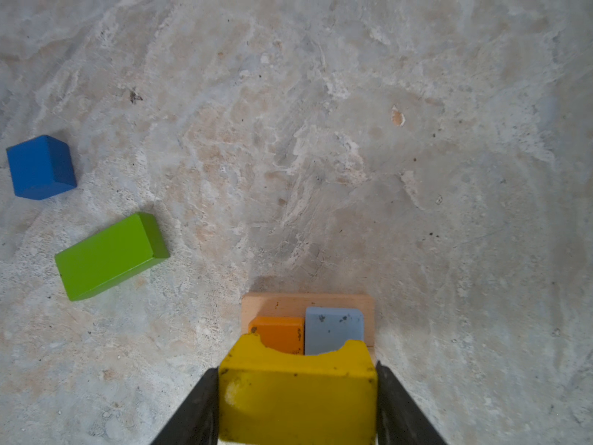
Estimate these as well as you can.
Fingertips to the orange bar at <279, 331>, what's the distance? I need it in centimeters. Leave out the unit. 3.4
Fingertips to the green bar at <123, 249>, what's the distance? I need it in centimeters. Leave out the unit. 12.6
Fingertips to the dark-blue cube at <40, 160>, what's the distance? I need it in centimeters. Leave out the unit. 19.9
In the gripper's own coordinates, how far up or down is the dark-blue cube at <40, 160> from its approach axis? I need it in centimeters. up by 5.9
